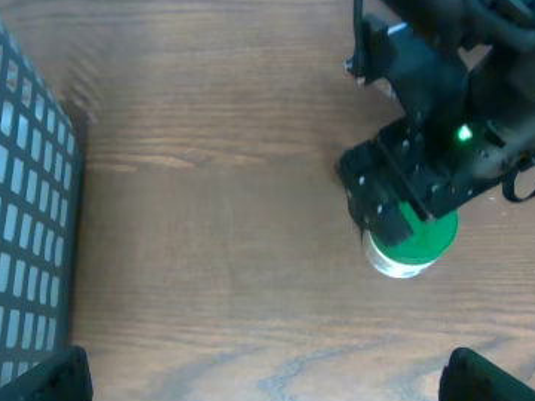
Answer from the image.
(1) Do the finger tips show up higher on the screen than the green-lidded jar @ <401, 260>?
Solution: No.
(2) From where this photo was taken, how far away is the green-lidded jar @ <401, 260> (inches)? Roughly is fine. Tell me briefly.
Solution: The camera is 15 inches from the green-lidded jar @ <401, 260>.
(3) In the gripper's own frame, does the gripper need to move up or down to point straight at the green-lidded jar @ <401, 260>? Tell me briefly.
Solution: Move down.
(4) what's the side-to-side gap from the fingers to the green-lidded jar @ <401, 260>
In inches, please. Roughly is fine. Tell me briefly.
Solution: Approximately 4 inches right.
